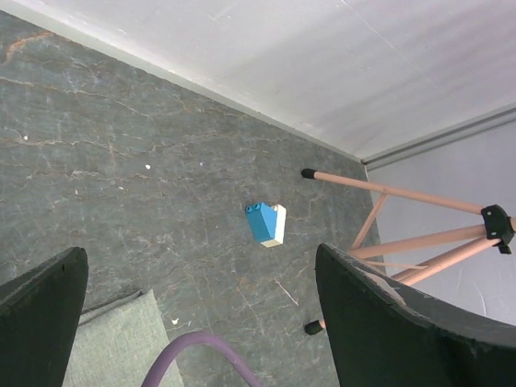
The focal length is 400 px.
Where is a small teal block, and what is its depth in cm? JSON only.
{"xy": [262, 216], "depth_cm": 61.8}
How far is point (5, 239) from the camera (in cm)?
39.2
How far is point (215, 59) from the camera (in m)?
0.613
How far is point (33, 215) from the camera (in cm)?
41.7
